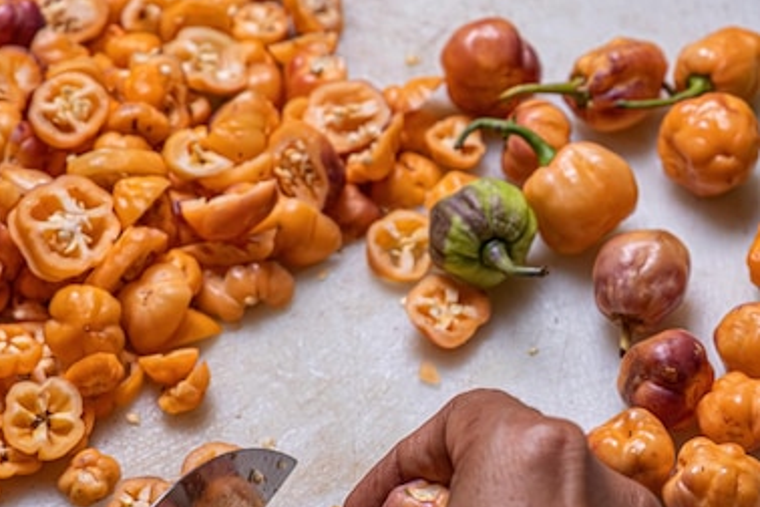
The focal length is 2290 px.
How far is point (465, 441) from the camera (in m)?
0.54
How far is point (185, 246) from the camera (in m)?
0.67
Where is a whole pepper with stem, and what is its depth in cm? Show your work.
Position in the image: (572, 188)
Edge pixels: (475, 119), (616, 224)
Size in pixels = sqrt((616 - 475)^2 + (224 - 119)^2) = 176 px
True size ≈ 5.0 cm
Distance = focal length * true size / size in pixels = 2290 * 5.0 / 176 = 65.1 cm
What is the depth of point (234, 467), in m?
0.60
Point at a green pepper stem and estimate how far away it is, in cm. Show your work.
Position in the image: (511, 131)
Edge pixels: (467, 125), (557, 149)
Size in pixels = sqrt((557 - 467)^2 + (149 - 125)^2) = 93 px
True size ≈ 2.7 cm
Distance = focal length * true size / size in pixels = 2290 * 2.7 / 93 = 66.5 cm
